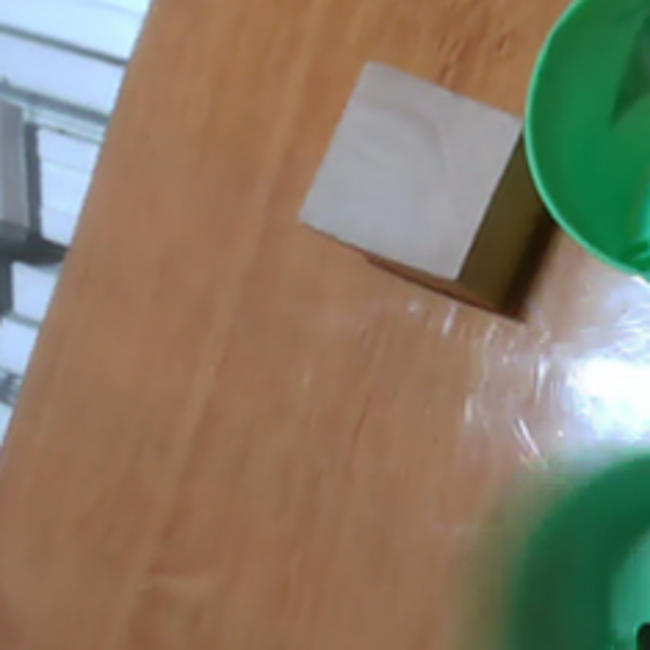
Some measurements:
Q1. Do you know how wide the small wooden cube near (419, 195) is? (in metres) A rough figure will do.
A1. roughly 0.07 m

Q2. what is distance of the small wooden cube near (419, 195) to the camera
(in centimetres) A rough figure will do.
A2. It's about 33 cm away.

